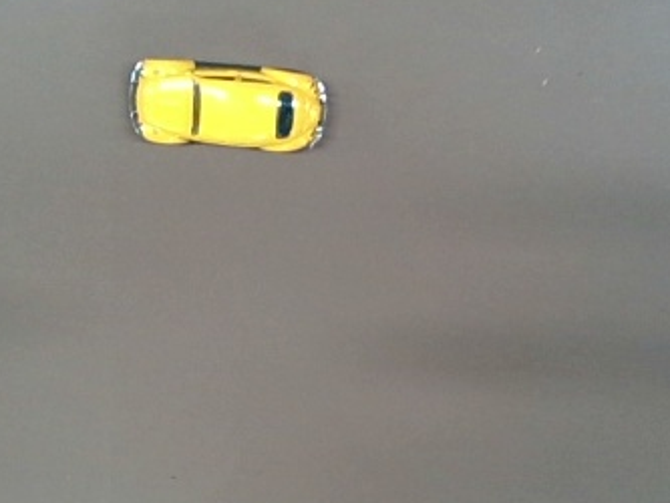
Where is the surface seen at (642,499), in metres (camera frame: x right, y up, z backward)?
(0.217, -0.176, -0.546)

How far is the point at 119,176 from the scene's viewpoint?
47.3 centimetres

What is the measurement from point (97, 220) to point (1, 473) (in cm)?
20.3

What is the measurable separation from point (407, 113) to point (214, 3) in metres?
0.13

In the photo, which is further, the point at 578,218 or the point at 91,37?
the point at 578,218

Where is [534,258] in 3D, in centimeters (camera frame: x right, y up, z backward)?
(12.4, -0.5, -49.4)

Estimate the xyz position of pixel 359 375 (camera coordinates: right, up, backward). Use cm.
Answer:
(1.6, -8.2, -51.5)

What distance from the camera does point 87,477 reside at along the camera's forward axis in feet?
1.75

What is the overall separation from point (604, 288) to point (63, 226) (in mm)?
343

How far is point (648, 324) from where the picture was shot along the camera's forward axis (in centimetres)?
50.9

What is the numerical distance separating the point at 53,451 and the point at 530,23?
0.41 m

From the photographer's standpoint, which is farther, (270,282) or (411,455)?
(411,455)

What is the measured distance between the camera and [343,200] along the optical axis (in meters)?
0.48

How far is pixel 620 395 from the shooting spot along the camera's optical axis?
523 millimetres

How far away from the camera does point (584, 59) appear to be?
461 millimetres

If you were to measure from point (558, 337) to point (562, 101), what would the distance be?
0.492 ft

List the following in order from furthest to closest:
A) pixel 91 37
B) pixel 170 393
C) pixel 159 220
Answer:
pixel 170 393
pixel 159 220
pixel 91 37

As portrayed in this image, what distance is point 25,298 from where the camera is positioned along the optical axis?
19.40 inches

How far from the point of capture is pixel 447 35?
0.46m

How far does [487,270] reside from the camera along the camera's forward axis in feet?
1.63

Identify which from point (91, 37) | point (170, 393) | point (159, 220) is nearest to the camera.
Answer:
point (91, 37)

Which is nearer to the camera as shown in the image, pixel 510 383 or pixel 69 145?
pixel 69 145

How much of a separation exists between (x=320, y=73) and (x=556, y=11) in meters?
0.14
